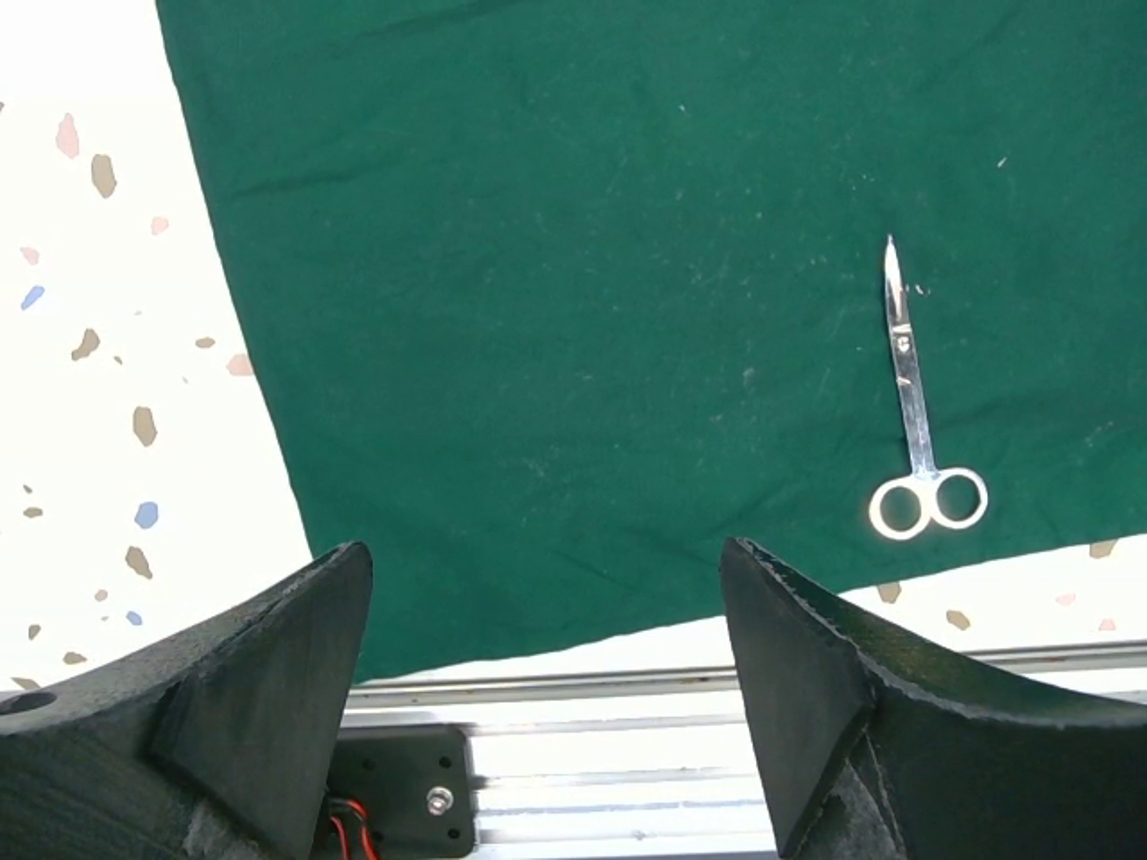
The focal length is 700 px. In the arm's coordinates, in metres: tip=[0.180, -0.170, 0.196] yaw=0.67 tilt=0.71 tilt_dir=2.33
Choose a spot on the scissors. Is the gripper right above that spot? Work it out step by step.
Scissors: pixel (925, 479)
Going straight down, the gripper lands at: (589, 436)
Offset right in the picture ≈ 0.155 m
Offset up in the picture ≈ -0.017 m
Picture right, in the arm's axes = (cos(yaw), sin(yaw)) = (cos(0.67), sin(0.67)) = (0.784, 0.621)
Picture up, in the arm's axes = (-sin(yaw), cos(yaw)) = (-0.621, 0.784)
Move = offset right × picture right + offset up × picture up = 0.155 × (0.784, 0.621) + (-0.017) × (-0.621, 0.784) = (0.132, 0.083) m
Goal = tip + move = (0.180, -0.170) + (0.132, 0.083) = (0.312, -0.087) m
Length of the move = √(0.132² + 0.083²) = 0.156 m
Lined up (within 0.02 m)? 0.156 ≥ 0.02, so no
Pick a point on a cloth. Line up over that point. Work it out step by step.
Cloth: pixel (551, 249)
Going straight down, the gripper lands at: (589, 436)
Offset right in the picture ≈ -0.018 m
Offset up in the picture ≈ 0.086 m
Picture right, in the arm's axes = (cos(yaw), sin(yaw)) = (cos(0.67), sin(0.67)) = (0.784, 0.621)
Picture up, in the arm's axes = (-sin(yaw), cos(yaw)) = (-0.621, 0.784)
Move = offset right × picture right + offset up × picture up = -0.018 × (0.784, 0.621) + 0.086 × (-0.621, 0.784) = (-0.068, 0.056) m
Goal = tip + move = (0.180, -0.170) + (-0.068, 0.056) = (0.112, -0.114) m
Length of the move = √((-0.068)² + 0.056²) = 0.088 m
Already lined up (within 0.02 m)? 0.088 ≥ 0.02, so no
